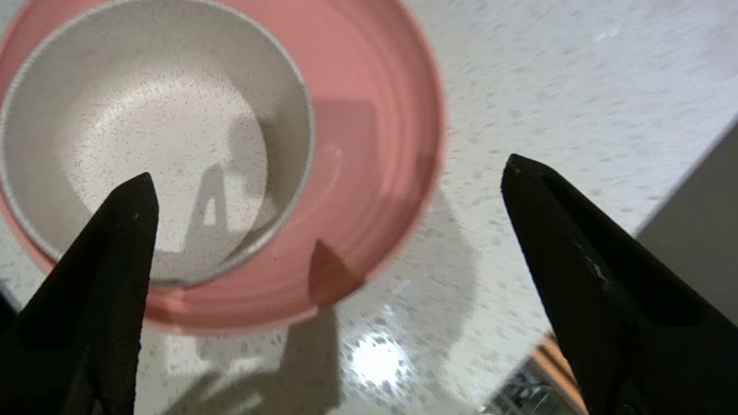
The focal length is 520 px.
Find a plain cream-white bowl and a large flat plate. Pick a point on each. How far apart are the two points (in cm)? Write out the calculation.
Plain cream-white bowl: pixel (154, 133), depth: about 25.0 cm
Large flat plate: pixel (371, 116), depth: about 25.3 cm
Difference across the image: about 10.4 cm
Depth difference = 25.3 - 25.0 = 0.3 cm
Distance = sqrt(difference across the image^2 + depth difference^2) = sqrt(10.4^2 + 0.3^2) = 10.4 cm
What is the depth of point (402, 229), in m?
0.224
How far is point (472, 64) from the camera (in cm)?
27.3
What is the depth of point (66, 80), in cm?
23.2
